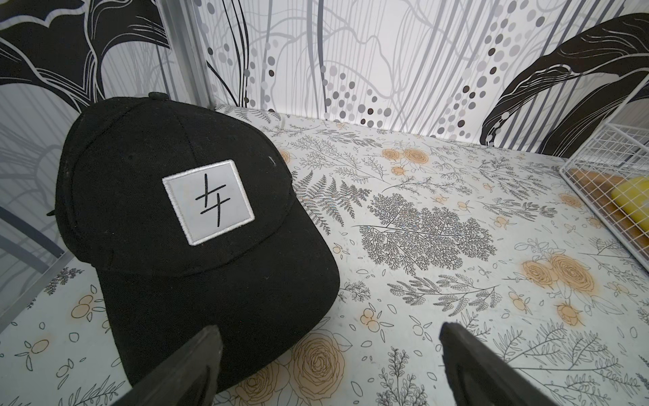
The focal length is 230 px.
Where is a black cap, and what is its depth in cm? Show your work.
Position in the image: (158, 210)
Edges: (123, 96), (256, 371)
Span in pixels = √((256 − 123)² + (371 − 96)²) = 305 px
Real span ≈ 21.8 cm
Depth = focal length × real span ÷ span in pixels = 230 × 21.8 ÷ 305 = 16.4 cm
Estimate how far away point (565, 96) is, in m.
0.382
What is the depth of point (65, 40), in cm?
22.4
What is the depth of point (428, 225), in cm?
26.6
